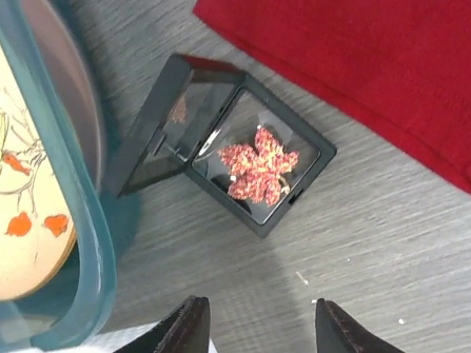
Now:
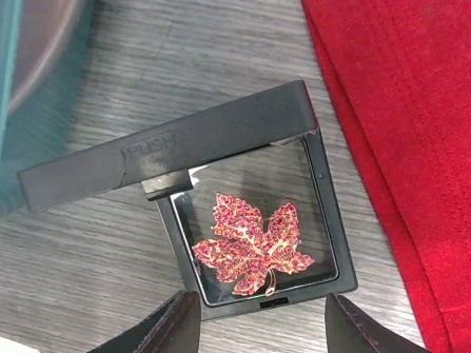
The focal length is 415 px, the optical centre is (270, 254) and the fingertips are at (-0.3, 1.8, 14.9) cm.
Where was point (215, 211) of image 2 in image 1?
[223, 162]
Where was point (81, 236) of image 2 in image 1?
[175, 234]
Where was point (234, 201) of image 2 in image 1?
[229, 148]
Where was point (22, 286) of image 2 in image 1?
[164, 285]
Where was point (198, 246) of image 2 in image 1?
[229, 189]
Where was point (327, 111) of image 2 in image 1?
[250, 62]
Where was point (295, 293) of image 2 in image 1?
[304, 181]
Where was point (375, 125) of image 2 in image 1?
[280, 48]
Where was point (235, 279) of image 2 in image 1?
[263, 196]
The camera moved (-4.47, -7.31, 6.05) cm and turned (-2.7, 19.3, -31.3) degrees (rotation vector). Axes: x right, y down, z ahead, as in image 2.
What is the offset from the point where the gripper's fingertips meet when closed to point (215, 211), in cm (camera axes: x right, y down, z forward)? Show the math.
In image 1: (223, 162)
Lens distortion: small
Corrected for the turn = (223, 162) rotated by (2.7, -19.3, 31.3) degrees = (144, 82)
Parallax in y = 82 − 211 = -129 px
Pixels from centre = 82 − 254 = -172 px
Depth = (focal length × move down − pixels from centre × move ahead) / parallax = (415 × (-7.31) − (-172) × 6.05) / (-129) = (-3033.65 − (-1040.6)) / (-129) = -1993.05 / (-129) = 15.4 cm
Right of the camera = (x − centre x) × depth / focal length = (215 − 270) × 15.4 / 415 = -2.0 cm
Down from the camera = (y − centre y) × depth / focal length = (211 − 254) × 15.4 / 415 = -1.6 cm
From the fingertips = (right, down, depth) − fingertips = (-2.0, -1.6, 15.4) − (-0.3, 1.8, 14.9) = (-1.7, -3.4, 0.5) cm
Would closing now pinch that exact spot? no
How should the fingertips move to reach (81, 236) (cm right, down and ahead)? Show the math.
In image 1: (175, 234)
Lens distortion: small
Corrected for the turn = (175, 234) rotated by (2.7, -19.3, 31.3) degrees = (51, 116)
Parallax in y = 116 − 236 = -120 px
Pixels from centre = 116 − 254 = -138 px
Depth = (focal length × move down − pixels from centre × move ahead) / parallax = (415 × (-7.31) − (-138) × 6.05) / (-120) = (-3033.65 − (-834.9)) / (-120) = -2198.75 / (-120) = 18.3 cm
Right of the camera = (x − centre x) × depth / focal length = (81 − 270) × 18.3 / 415 = -8.3 cm
Down from the camera = (y − centre y) × depth / focal length = (236 − 254) × 18.3 / 415 = -0.8 cm
From the fingertips = (right, down, depth) − fingertips = (-8.3, -0.8, 18.3) − (-0.3, 1.8, 14.9) = (-8.0, -2.6, 3.4) cm
Would closing now pinch that exact spot? no
